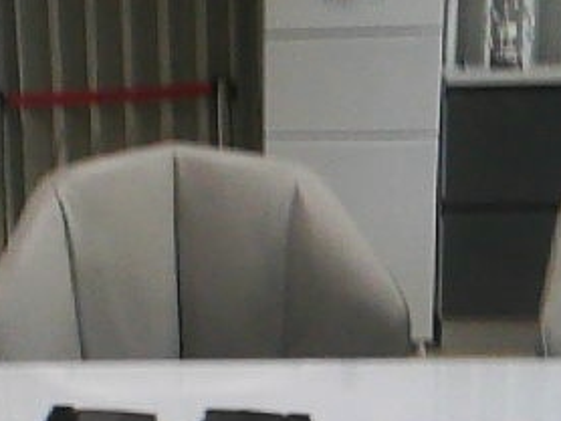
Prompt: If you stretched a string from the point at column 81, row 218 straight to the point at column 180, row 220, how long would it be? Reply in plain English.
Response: 12.5 centimetres or so.

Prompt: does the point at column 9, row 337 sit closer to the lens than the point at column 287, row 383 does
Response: no

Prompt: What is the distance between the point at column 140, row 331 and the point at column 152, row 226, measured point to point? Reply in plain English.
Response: I get 13.0 centimetres.

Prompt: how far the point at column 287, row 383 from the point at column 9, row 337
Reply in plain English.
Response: I'd say 36.6 centimetres.

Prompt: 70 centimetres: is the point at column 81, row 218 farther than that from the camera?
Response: yes

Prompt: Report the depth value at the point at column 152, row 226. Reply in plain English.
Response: 121.0 centimetres or so.

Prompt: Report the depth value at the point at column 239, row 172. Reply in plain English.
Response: Estimated at 123.0 centimetres.

